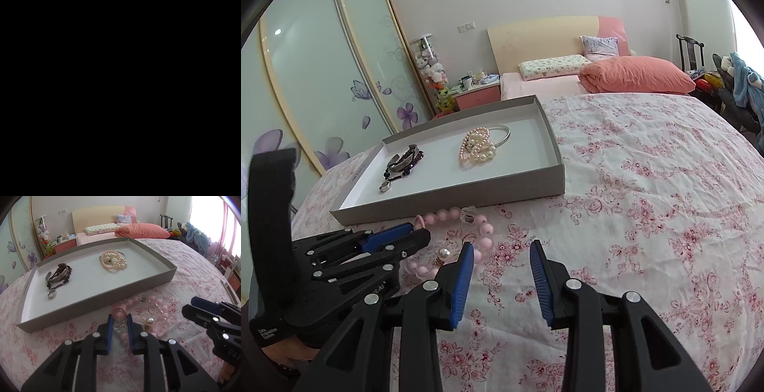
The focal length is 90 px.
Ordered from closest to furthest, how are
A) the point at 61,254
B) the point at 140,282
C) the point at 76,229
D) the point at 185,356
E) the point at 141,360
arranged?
the point at 185,356 → the point at 141,360 → the point at 140,282 → the point at 61,254 → the point at 76,229

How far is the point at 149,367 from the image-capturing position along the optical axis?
44 millimetres

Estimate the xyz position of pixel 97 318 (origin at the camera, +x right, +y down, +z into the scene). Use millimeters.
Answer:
(-33, 34, 130)

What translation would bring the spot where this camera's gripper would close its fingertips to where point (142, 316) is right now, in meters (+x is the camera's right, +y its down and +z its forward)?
(0.033, -0.002, 0.002)

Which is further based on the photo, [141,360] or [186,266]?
[186,266]

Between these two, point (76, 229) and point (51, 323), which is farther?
point (76, 229)

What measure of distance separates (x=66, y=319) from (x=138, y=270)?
170mm

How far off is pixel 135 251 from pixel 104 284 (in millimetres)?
160

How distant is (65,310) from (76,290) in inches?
2.58

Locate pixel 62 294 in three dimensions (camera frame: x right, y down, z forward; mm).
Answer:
(-114, -1, 156)

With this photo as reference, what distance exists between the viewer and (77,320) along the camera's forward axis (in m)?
0.126

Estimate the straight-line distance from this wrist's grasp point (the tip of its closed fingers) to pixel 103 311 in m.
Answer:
0.028

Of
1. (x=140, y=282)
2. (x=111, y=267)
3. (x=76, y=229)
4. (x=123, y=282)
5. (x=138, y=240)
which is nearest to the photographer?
(x=140, y=282)

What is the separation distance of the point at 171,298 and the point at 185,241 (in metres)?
1.992

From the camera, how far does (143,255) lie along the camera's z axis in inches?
9.46

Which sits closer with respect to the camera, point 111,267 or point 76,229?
point 111,267

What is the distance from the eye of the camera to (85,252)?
24.5 centimetres

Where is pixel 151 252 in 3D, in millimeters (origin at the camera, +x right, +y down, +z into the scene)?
(81, -107, 212)

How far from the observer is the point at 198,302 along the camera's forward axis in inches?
4.12

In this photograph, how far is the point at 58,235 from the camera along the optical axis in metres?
1.337

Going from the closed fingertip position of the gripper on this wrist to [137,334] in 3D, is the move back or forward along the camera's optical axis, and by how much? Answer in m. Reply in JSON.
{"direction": "back", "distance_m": 0.051}

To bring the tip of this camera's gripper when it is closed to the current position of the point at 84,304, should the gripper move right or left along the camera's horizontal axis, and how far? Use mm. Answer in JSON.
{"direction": "left", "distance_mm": 46}

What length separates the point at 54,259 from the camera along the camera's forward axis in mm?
214

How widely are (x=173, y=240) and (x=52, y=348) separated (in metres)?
0.673

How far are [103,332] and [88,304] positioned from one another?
47 mm

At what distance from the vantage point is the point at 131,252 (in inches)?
10.06

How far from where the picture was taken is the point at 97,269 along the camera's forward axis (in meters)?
0.200
